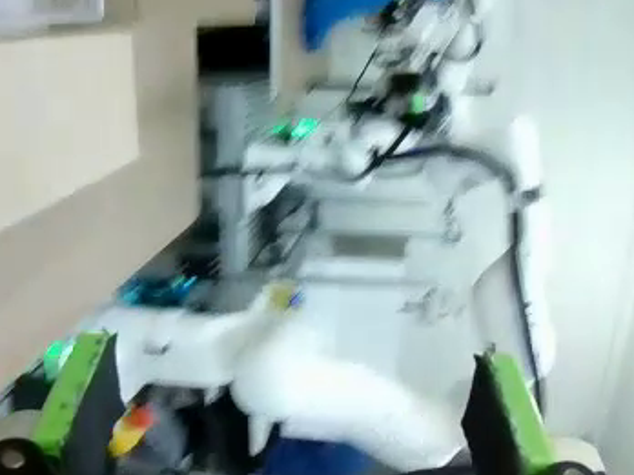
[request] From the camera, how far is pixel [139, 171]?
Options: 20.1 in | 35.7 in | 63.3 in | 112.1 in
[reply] 35.7 in
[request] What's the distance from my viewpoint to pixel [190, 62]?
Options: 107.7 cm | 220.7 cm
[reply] 107.7 cm
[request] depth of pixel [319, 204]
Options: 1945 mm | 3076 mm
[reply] 3076 mm
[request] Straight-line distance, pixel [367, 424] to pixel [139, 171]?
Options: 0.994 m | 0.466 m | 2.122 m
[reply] 0.466 m
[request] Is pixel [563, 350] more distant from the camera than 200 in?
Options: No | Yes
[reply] No
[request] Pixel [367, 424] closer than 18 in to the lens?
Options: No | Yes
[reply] No
